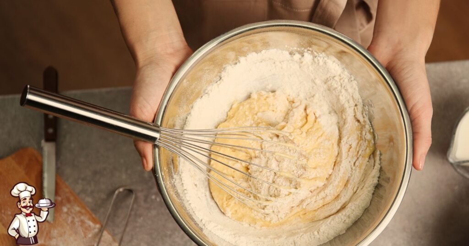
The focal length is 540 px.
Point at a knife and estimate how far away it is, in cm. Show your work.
Position in the image: (50, 141)
Opposite edges: (48, 221), (50, 66)
Size in pixels = √((50 − 48)² + (221 − 66)²) = 155 px
Actual size ≈ 18.5 cm
Distance from the camera = focal length × actual size / size in pixels = 540 × 18.5 / 155 = 64.5 cm
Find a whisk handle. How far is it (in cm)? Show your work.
Position in the image: (89, 114)
Opposite edges: (21, 94), (158, 135)
Size in pixels = √((158 − 21)² + (135 − 94)²) = 143 px
Actual size ≈ 12.1 cm
Distance from the camera = focal length × actual size / size in pixels = 540 × 12.1 / 143 = 45.7 cm
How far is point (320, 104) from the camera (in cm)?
57.3
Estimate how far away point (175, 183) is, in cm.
55.5
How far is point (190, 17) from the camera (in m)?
0.65
